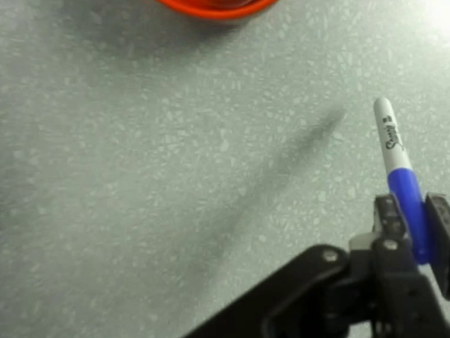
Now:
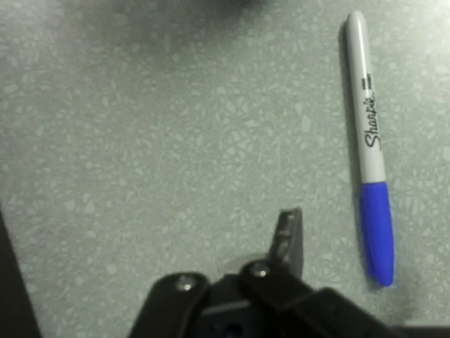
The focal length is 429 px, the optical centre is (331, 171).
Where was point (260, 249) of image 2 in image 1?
[164, 226]
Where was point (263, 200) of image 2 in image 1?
[176, 192]
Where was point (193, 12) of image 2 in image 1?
[158, 32]
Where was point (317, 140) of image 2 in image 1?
[230, 160]
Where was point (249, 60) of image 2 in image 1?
[194, 84]
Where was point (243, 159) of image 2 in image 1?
[169, 158]
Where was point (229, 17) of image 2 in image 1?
[187, 46]
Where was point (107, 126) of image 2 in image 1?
[63, 101]
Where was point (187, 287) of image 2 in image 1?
on the gripper
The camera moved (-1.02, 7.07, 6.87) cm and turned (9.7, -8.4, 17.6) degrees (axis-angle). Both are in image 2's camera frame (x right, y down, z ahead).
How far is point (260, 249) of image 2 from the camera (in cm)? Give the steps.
Same point in image 1: (164, 226)
Lens distortion: small
Without the rotation = (164, 226) rotated by (-9.7, 8.4, -17.6) degrees = (262, 337)
Parallax in y = 337 - 249 = 88 px
Pixels from centre = 337 - 171 = 166 px
Depth = (focal length * move down - pixels from centre * move ahead) / parallax = (429 * 7.07 - 166 * 6.87) / 88 = (3033.03 - 1140.42) / 88 = 1892.61 / 88 = 21.5 cm
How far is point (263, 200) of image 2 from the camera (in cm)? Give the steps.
Same point in image 1: (176, 192)
Lens distortion: small
Without the rotation = (176, 192) rotated by (-9.7, 8.4, -17.6) degrees = (264, 299)
Parallax in y = 299 - 200 = 99 px
Pixels from centre = 299 - 171 = 128 px
Depth = (focal length * move down - pixels from centre * move ahead) / parallax = (429 * 7.07 - 128 * 6.87) / 99 = (3033.03 - 879.36) / 99 = 2153.67 / 99 = 21.8 cm
